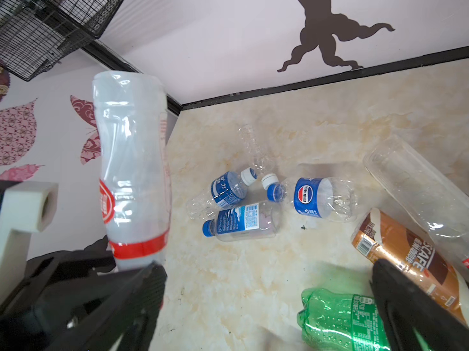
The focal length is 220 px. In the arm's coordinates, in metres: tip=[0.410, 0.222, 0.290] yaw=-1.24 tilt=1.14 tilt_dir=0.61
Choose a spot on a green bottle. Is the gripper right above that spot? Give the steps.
Green bottle: at (338, 319)
Spot straight below the gripper: (362, 291)
Offset right in the picture ≈ -0.029 m
Offset up in the picture ≈ -0.026 m
Picture right, in the arm's axes = (cos(yaw), sin(yaw)) = (cos(-1.24), sin(-1.24)) = (0.325, -0.946)
Picture up, in the arm's axes = (-sin(yaw), cos(yaw)) = (0.946, 0.325)
Move = offset right * picture right + offset up * picture up = -0.029 * (0.325, -0.946) + (-0.026) * (0.946, 0.325) = (-0.034, 0.019) m
Goal = tip + move = (0.410, 0.222) + (-0.034, 0.019) = (0.376, 0.241) m
Length of the move = sqrt((-0.034)^2 + 0.019^2) = 0.039 m
Lined up (within 0.02 m)? 0.039 >= 0.02, so no
